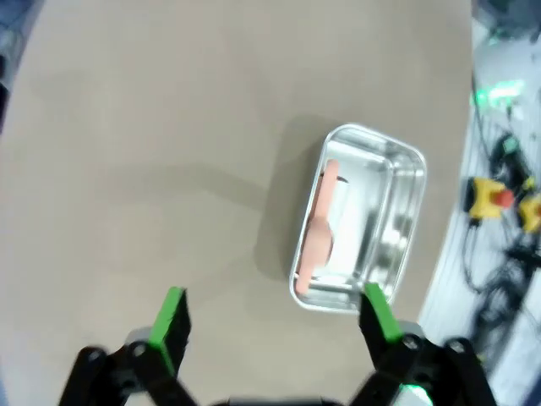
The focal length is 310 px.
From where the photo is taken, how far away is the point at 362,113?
33.5 cm

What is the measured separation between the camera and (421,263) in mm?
386

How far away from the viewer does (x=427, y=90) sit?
13.84 inches

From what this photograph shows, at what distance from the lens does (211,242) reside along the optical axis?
0.317m

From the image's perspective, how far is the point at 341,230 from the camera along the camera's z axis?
35.0cm

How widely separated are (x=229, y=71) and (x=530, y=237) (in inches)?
34.97

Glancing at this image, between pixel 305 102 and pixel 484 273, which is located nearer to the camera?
pixel 305 102

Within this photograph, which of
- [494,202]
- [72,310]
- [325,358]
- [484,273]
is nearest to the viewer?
[72,310]

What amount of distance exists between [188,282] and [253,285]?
71 mm

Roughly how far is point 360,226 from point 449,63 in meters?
0.275

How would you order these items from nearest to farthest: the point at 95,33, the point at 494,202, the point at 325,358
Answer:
the point at 95,33 < the point at 325,358 < the point at 494,202

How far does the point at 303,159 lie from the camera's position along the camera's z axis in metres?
0.327

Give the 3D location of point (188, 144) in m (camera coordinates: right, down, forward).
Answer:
(-0.082, -0.064, 0.298)

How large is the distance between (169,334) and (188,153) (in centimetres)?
22.6

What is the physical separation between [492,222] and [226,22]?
27.73 inches

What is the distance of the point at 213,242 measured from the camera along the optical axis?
318mm

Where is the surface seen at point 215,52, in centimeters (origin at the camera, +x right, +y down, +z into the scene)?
(-5.6, -16.2, 28.9)

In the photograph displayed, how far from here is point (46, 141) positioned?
262 mm

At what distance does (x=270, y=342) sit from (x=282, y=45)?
0.344 m

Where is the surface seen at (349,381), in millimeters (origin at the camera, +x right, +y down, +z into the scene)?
(115, 251, 386)

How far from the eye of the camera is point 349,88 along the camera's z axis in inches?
12.87

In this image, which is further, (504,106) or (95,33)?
(504,106)
